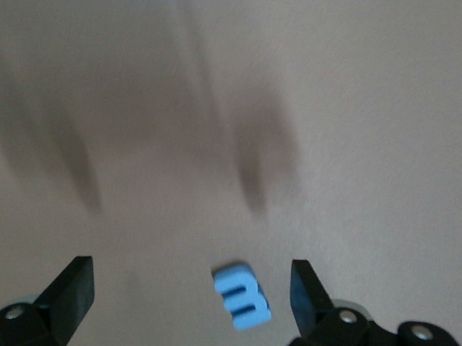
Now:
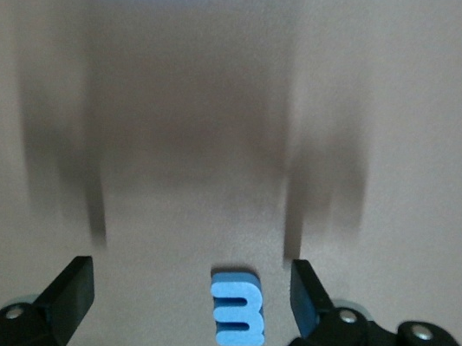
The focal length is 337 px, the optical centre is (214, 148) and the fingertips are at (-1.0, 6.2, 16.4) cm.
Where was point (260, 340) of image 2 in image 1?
[268, 315]
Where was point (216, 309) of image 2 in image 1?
[225, 301]
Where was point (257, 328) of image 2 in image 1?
[261, 306]
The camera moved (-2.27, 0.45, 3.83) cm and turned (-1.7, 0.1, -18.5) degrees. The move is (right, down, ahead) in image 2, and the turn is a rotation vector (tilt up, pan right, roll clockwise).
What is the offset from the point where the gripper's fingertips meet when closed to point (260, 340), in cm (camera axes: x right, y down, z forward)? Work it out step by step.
Match in image 1: (268, 315)
Lens distortion: small
With the camera's turn undone = (268, 315) rotated by (1.7, -0.1, 18.5) degrees = (213, 311)
Parallax in x = 213 − 260 = -47 px
Pixels from centre = 213 − 214 = -1 px
Depth = (focal length × move right − pixels from centre × move ahead) / parallax = (337 × (-2.27) − (-1) × 3.83) / (-47) = (-764.99 − (-3.83)) / (-47) = -761.16 / (-47) = 16.2 cm
Right of the camera = (x − centre x) × depth / focal length = (260 − 214) × 16.2 / 337 = 2.2 cm
Down from the camera = (y − centre y) × depth / focal length = (340 − 148) × 16.2 / 337 = 9.2 cm
From the fingertips = (right, down, depth) − fingertips = (2.2, 9.2, 16.2) − (-1.0, 6.2, 16.4) = (3.2, 3.0, -0.2) cm
Between the fingers? no
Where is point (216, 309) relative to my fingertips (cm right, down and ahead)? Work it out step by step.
Match in image 1: (225, 301)
Lens distortion: small
With the camera's turn undone = (225, 301) rotated by (1.7, -0.1, 18.5) degrees = (177, 285)
Parallax in x = 177 − 216 = -39 px
Pixels from centre = 177 − 214 = -37 px
Depth = (focal length × move right − pixels from centre × move ahead) / parallax = (337 × (-2.27) − (-37) × 3.83) / (-39) = (-764.99 − (-141.71)) / (-39) = -623.28 / (-39) = 16.0 cm
Right of the camera = (x − centre x) × depth / focal length = (216 − 214) × 16.0 / 337 = 0.1 cm
Down from the camera = (y − centre y) × depth / focal length = (309 − 148) × 16.0 / 337 = 7.6 cm
From the fingertips = (right, down, depth) − fingertips = (0.1, 7.6, 16.0) − (-1.0, 6.2, 16.4) = (1.1, 1.4, -0.4) cm
Between the fingers? maybe
